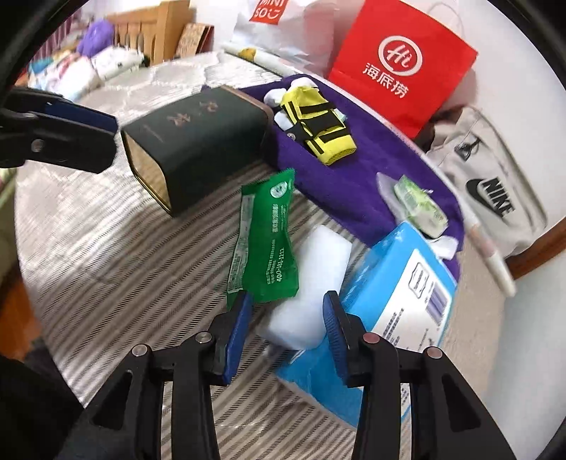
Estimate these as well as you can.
In this photo, does the dark green box near (201, 149) lie less than 9.3 inches from the point the shot was taken from?
A) No
B) Yes

B

Straight-line distance, the blue tissue pack near (399, 294) to the green packet near (268, 245)?
A) 3.7 inches
B) 2.0 inches

A

How much farther from the camera is pixel (210, 316) than pixel (300, 300)?
A) 1.1 inches
B) 0.3 inches
C) 0.4 inches
D) 0.7 inches

A

Is the green packet near (268, 245) more distant from the camera than 7 inches?
A) Yes
B) No

B

How far apart, point to point, are pixel (379, 353) and the dark green box near (201, 149)?
A) 2.8 inches
B) 13.7 inches
C) 6.2 inches

C

For this image, determine the depth of pixel (379, 353).
A) 4.8 inches
B) 1.4 inches
C) 2.6 inches
D) 0.7 inches

C

Find the depth of the blue tissue pack near (399, 294).
A) 1.5 inches
B) 5.1 inches
C) 2.7 inches

B

I'd like the distance from the camera to pixel (348, 213).
A) 7.9 inches
B) 3.9 inches
C) 15.9 inches

A

